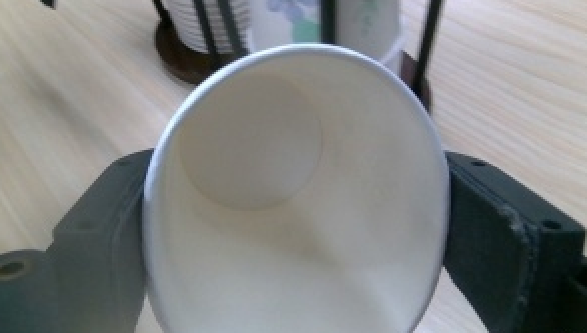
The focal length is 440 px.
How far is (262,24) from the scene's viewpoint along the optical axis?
175mm

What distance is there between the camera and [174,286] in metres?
0.087

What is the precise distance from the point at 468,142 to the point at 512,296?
0.170m

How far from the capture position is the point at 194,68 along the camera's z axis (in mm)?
271

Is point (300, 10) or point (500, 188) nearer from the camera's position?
point (500, 188)

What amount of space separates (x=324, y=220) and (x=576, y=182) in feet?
0.492

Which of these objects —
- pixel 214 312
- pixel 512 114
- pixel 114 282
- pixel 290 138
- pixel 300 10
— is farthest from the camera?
pixel 512 114

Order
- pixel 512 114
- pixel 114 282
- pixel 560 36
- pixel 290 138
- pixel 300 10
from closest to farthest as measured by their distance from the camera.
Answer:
pixel 114 282 → pixel 290 138 → pixel 300 10 → pixel 512 114 → pixel 560 36

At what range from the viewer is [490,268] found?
82mm

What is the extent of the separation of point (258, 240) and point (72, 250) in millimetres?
69

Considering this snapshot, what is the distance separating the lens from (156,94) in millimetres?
277

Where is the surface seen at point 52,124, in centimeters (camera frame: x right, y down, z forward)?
(-15.8, -2.8, 27.2)

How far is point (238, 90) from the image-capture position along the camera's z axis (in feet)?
0.395

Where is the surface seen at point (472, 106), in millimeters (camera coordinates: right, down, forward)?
(98, -33, 246)

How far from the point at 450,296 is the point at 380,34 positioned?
113 millimetres

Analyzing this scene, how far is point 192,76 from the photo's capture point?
0.271 meters

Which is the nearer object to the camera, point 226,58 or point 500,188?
point 500,188

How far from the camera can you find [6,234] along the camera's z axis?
229mm

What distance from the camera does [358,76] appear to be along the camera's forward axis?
0.292 feet

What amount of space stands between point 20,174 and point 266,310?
0.732 ft

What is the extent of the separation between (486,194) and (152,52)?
0.270m

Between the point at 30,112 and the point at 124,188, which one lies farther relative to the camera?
the point at 30,112

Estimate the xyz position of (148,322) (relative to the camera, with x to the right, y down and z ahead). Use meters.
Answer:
(-0.067, 0.071, 0.196)
